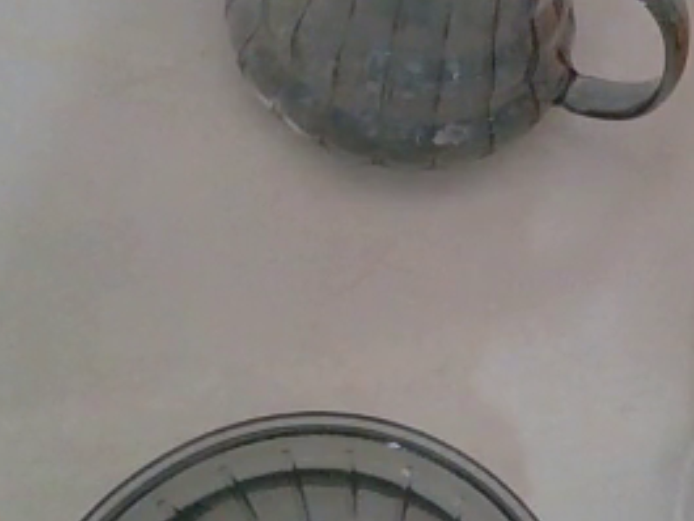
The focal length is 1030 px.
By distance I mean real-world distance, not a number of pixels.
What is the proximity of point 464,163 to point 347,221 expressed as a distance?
0.04 metres

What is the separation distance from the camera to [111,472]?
279mm

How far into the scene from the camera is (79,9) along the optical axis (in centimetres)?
33.2

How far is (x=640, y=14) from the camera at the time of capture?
0.35 meters

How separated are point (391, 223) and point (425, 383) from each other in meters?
0.05

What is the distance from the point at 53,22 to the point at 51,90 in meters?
0.03

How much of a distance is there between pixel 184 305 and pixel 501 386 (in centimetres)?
9.2

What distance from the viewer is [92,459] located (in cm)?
28.0

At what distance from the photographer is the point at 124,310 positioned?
296 mm

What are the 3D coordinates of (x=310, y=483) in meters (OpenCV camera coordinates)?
(-0.007, 0.043, 0.211)

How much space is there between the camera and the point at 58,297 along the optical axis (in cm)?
29.6

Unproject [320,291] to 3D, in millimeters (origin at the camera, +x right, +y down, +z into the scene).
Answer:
(-7, 8, 302)

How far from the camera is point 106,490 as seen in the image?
0.909ft

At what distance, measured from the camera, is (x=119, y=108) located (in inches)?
12.59

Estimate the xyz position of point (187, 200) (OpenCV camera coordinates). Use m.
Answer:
(-0.046, -0.018, 0.310)

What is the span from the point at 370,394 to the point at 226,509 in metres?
0.09

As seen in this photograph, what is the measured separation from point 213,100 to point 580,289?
126 mm

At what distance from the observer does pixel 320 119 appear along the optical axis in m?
0.30
